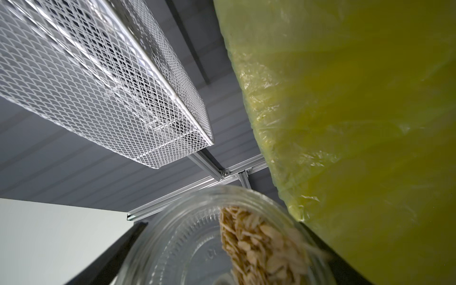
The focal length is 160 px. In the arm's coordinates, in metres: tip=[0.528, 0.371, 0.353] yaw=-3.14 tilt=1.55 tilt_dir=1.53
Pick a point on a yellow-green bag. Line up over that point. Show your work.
Yellow-green bag: pixel (371, 164)
Going straight down, the gripper lands at: (281, 211)
Error right in the image ~ 0.037 m
Error up in the image ~ -0.048 m (measured in the arm's xy plane; from this camera angle, the point appears above the landing spot)
Image right, in the arm's axes = (cos(yaw), sin(yaw)) = (cos(-3.14), sin(-3.14)) = (-1.000, -0.002)
Image up, in the arm's axes = (-sin(yaw), cos(yaw)) = (0.002, -1.000)
Move = error right * image right + error up * image up = 0.037 * (-1.000, -0.002) + (-0.048) * (0.002, -1.000) = (-0.037, 0.048) m
Goal = tip + move = (0.528, 0.371) + (-0.037, 0.048) = (0.491, 0.419) m
Distance to move = sqrt((-0.037)**2 + 0.048**2) = 0.061 m
Lined up to begin with (within 0.02 m)? 0.061 >= 0.02, so no
